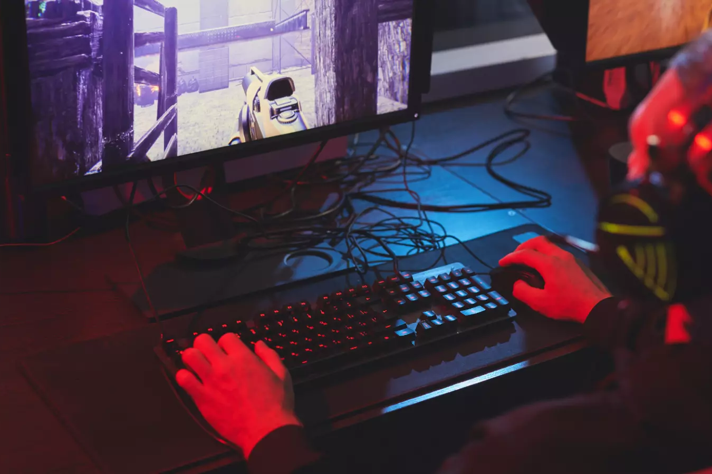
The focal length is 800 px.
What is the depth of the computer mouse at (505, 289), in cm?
105.7
